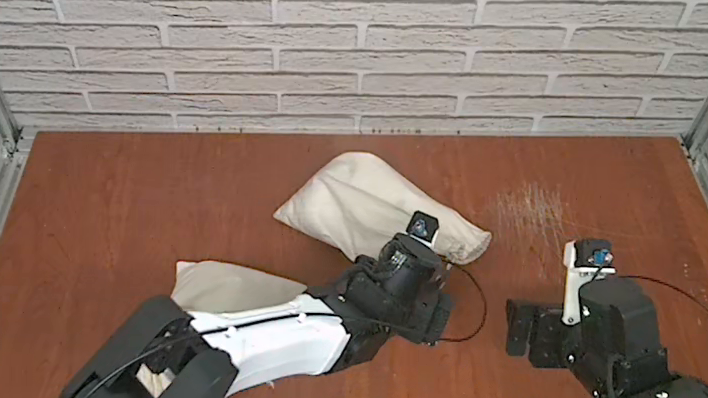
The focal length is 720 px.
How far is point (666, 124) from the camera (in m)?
1.254
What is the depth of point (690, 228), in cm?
111.7
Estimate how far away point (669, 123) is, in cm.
125.3
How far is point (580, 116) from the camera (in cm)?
123.7
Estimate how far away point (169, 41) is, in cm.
112.5
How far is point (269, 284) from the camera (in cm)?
97.8
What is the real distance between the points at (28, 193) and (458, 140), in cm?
71.3
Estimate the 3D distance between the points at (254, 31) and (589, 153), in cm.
59.7
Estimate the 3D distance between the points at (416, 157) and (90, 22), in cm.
55.8
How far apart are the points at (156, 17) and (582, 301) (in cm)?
74.2
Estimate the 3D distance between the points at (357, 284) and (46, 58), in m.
0.689
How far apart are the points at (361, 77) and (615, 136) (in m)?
0.462
